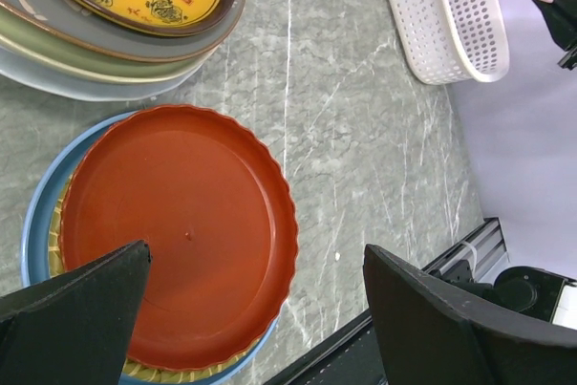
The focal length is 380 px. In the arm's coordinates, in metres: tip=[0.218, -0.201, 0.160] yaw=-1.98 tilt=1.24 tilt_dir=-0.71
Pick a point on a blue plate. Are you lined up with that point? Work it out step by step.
Blue plate: at (34, 240)
Going straight down, the gripper lands at: (122, 269)
Error right in the image ≈ -0.059 m
Error up in the image ≈ 0.011 m
Image right, in the arm's axes = (cos(yaw), sin(yaw)) = (cos(-1.98), sin(-1.98)) = (-0.398, -0.917)
Image up, in the arm's axes = (-sin(yaw), cos(yaw)) = (0.917, -0.398)
Move = error right × image right + error up × image up = -0.059 × (-0.398, -0.917) + 0.011 × (0.917, -0.398) = (0.034, 0.050) m
New position = tip + move = (0.218, -0.201) + (0.034, 0.050) = (0.252, -0.151) m
Length of the move = √(0.034² + 0.050²) = 0.060 m
Lined up (within 0.02 m)? 0.060 ≥ 0.02, so no
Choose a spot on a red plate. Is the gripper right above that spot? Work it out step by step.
Red plate: at (179, 178)
Going straight down, the gripper lands at: (122, 269)
Error right in the image ≈ 0.020 m
Error up in the image ≈ 0.062 m
Image right, in the arm's axes = (cos(yaw), sin(yaw)) = (cos(-1.98), sin(-1.98)) = (-0.398, -0.917)
Image up, in the arm's axes = (-sin(yaw), cos(yaw)) = (0.917, -0.398)
Move = error right × image right + error up × image up = 0.020 × (-0.398, -0.917) + 0.062 × (0.917, -0.398) = (0.049, -0.043) m
New position = tip + move = (0.218, -0.201) + (0.049, -0.043) = (0.267, -0.244) m
Length of the move = √(0.049² + (-0.043)²) = 0.065 m
Lined up (within 0.02 m)? 0.065 ≥ 0.02, so no
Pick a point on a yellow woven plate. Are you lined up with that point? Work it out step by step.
Yellow woven plate: at (153, 375)
Going straight down, the gripper lands at: (122, 269)
Error right in the image ≈ 0.013 m
Error up in the image ≈ -0.064 m
Image right, in the arm's axes = (cos(yaw), sin(yaw)) = (cos(-1.98), sin(-1.98)) = (-0.398, -0.917)
Image up, in the arm's axes = (-sin(yaw), cos(yaw)) = (0.917, -0.398)
Move = error right × image right + error up × image up = 0.013 × (-0.398, -0.917) + (-0.064) × (0.917, -0.398) = (-0.064, 0.014) m
New position = tip + move = (0.218, -0.201) + (-0.064, 0.014) = (0.154, -0.187) m
Length of the move = √((-0.064)² + 0.014²) = 0.066 m
Lined up (within 0.02 m)? 0.066 ≥ 0.02, so no
